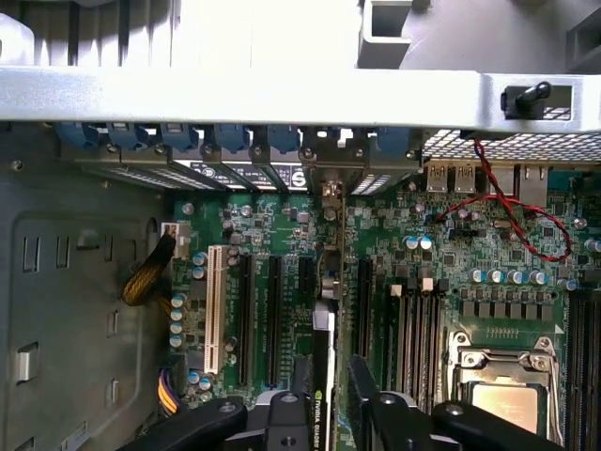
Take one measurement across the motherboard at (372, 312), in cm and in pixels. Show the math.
Real span ~ 27.7 cm
Edge pixels: (170, 318), (577, 307)
Apparent span = sqrt((577 - 170)**2 + (318 - 307)**2) = 407 px
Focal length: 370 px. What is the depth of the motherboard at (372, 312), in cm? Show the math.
Depth = focal length * real span / apparent span = 370 * 27.7 / 407 = 25.2 cm
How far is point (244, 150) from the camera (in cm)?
15.5
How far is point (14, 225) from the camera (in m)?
0.135
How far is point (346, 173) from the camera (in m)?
0.164
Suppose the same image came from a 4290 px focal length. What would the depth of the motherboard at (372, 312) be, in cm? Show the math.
Depth = focal length * real span / apparent span = 4290 * 27.7 / 407 = 292.0 cm
